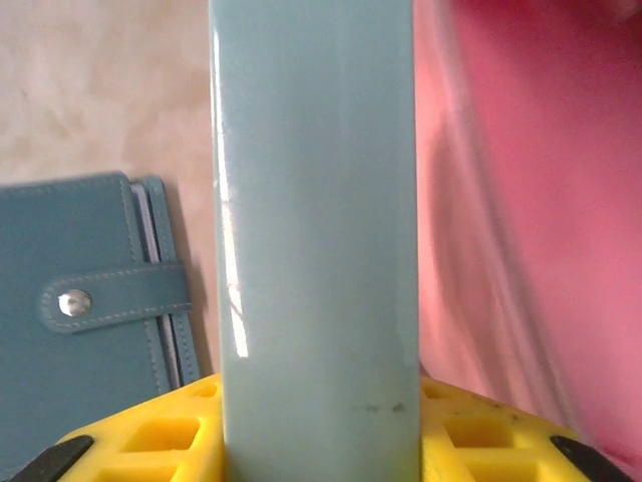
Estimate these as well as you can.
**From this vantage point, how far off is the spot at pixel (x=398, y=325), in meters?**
Approx. 0.065 meters.

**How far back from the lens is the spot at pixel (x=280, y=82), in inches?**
Approx. 2.5 inches.

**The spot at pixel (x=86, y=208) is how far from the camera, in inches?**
Approx. 6.2 inches.

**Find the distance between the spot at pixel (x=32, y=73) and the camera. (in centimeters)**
Approx. 18.1 centimeters.

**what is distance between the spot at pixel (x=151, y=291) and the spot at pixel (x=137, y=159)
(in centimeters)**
Approx. 6.6 centimeters.

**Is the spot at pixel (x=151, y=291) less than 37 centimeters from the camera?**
Yes.

